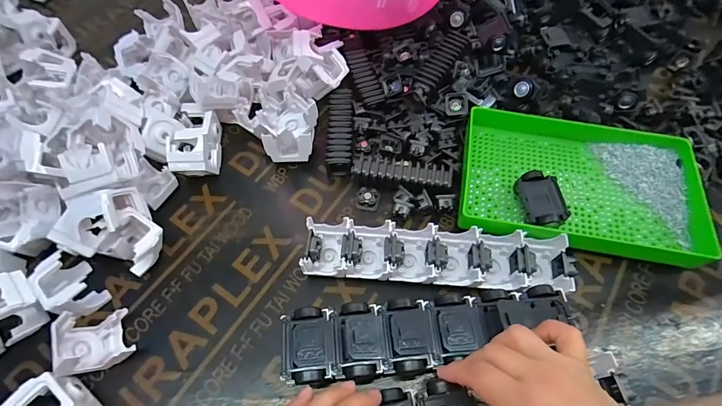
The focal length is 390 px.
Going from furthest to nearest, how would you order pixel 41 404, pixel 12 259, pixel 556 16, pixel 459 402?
pixel 556 16
pixel 12 259
pixel 41 404
pixel 459 402

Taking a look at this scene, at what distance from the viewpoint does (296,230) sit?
1.425ft

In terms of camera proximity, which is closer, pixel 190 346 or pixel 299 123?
pixel 190 346

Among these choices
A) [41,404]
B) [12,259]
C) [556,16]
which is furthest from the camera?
[556,16]

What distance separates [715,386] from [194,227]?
527 millimetres

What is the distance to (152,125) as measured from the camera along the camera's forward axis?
44.2cm

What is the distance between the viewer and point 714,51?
557 millimetres

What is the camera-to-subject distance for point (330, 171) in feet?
1.496

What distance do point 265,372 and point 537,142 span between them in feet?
1.282

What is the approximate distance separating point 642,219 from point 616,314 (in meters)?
0.110

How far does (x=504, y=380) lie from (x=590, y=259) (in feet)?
0.722

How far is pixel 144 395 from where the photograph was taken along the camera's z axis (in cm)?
35.4

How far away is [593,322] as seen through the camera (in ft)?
1.230

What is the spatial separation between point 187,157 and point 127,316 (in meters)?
0.172

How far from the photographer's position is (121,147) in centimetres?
43.1

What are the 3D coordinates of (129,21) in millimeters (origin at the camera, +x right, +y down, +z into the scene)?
(-374, -293, 629)

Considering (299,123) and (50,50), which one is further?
(50,50)

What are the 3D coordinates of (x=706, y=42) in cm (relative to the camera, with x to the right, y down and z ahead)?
(49.8, -23.1, 56.1)

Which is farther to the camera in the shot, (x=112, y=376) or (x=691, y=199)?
(x=691, y=199)

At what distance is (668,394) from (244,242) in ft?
1.403

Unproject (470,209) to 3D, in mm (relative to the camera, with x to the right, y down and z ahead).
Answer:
(118, 7, 422)

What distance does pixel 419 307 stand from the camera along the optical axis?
1.132 feet

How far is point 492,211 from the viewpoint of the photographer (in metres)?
0.419
